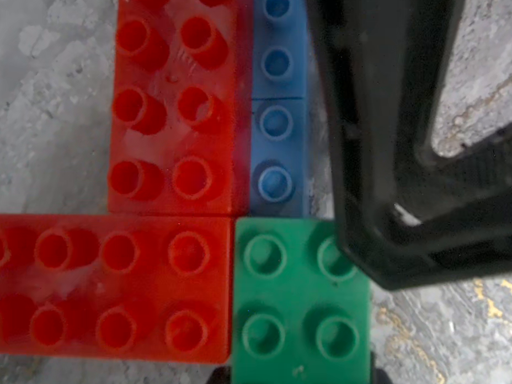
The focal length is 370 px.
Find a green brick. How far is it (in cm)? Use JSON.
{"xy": [299, 305], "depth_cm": 8.6}
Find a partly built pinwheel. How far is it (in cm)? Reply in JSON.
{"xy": [180, 190], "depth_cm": 8.9}
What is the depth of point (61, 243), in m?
0.093
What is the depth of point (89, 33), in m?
0.133
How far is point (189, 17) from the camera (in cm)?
9.1
